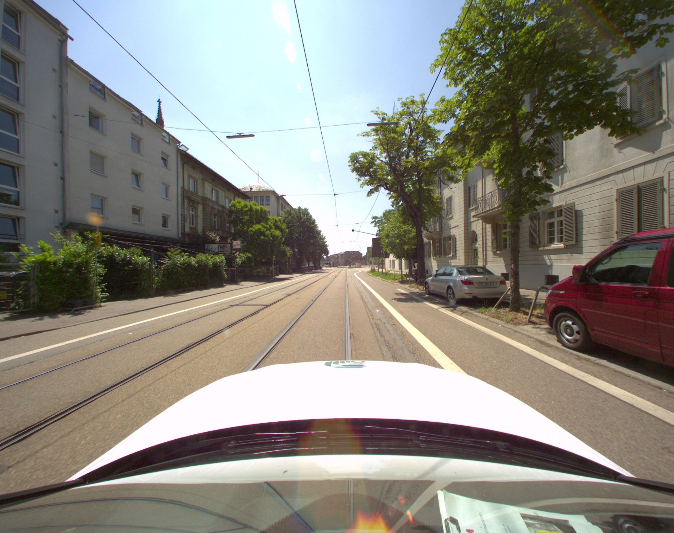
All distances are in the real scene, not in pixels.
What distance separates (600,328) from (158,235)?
91.9 ft

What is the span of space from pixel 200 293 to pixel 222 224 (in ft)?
65.1

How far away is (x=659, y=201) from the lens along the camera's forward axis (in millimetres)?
7350

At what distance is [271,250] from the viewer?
104ft

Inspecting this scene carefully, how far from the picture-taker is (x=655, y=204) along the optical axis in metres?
7.48

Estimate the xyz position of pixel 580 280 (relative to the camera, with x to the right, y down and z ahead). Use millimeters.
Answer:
(4022, 264, 4245)

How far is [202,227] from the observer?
29.9 meters

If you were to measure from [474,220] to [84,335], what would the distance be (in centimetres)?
2032

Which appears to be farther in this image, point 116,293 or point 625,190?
point 116,293

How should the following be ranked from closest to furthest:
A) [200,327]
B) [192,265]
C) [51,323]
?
[200,327] < [51,323] < [192,265]

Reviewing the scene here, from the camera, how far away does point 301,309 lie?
349 inches

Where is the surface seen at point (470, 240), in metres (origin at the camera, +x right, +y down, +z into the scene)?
(9.62, -1.85, 18.89)

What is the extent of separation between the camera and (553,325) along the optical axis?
4842mm

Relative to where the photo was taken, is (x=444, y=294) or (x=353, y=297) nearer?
(x=444, y=294)

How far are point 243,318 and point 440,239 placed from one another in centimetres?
2057

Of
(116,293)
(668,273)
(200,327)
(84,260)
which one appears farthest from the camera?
(116,293)

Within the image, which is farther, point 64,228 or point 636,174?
point 64,228

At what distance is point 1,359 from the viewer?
4.51m

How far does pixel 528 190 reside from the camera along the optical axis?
22.9ft

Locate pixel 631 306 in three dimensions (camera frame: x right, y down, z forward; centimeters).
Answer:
(396, 56, 345)

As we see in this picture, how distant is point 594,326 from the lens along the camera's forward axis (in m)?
4.03

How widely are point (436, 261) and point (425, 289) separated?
1310cm

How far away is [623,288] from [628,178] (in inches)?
302
